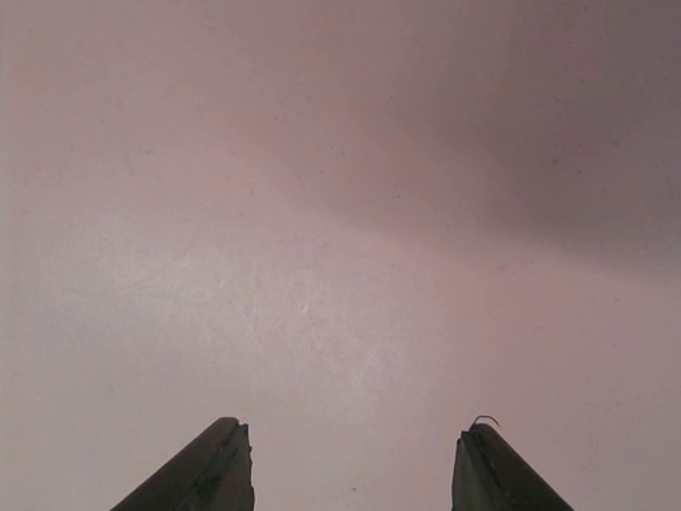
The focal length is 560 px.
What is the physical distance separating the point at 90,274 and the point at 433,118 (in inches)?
3.87

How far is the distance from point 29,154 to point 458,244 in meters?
0.108

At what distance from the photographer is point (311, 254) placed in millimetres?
137

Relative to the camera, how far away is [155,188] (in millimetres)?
137

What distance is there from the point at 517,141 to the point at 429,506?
0.107 m

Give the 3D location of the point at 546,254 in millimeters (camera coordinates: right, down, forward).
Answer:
(48, 0, 128)

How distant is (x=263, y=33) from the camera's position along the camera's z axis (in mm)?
120

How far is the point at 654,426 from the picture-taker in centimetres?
13.9

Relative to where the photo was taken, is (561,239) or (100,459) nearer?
(561,239)

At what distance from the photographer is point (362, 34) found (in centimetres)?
11.7

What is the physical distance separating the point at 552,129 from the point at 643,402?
7.3 centimetres

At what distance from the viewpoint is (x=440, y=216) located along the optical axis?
128 mm

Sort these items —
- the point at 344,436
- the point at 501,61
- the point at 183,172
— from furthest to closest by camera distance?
the point at 344,436, the point at 183,172, the point at 501,61

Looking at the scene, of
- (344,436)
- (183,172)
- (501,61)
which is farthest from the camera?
(344,436)

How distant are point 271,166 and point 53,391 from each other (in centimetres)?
10.0

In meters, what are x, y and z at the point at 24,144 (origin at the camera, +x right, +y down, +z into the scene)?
(-0.078, -0.028, 0.138)

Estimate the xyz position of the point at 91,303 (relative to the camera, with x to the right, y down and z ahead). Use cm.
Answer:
(-6.8, 1.3, 15.3)

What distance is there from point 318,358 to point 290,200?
43mm

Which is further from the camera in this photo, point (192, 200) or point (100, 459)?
point (100, 459)

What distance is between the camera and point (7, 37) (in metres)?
0.128

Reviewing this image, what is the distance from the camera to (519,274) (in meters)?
0.130

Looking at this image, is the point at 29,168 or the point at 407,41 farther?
the point at 29,168

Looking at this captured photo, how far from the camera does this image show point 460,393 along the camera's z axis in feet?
0.476
